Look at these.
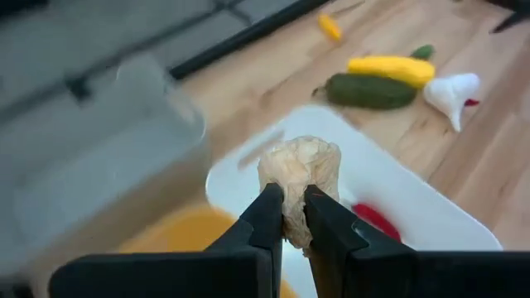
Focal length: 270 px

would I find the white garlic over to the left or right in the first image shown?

right

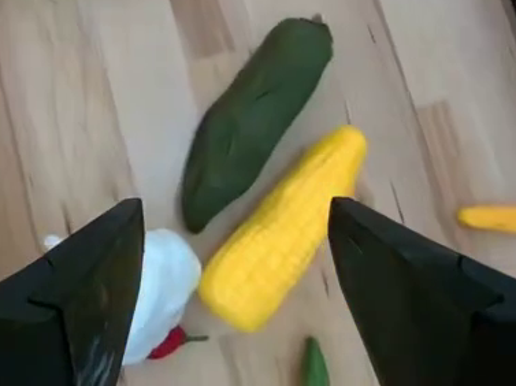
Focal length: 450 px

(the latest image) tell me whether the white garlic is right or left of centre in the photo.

left

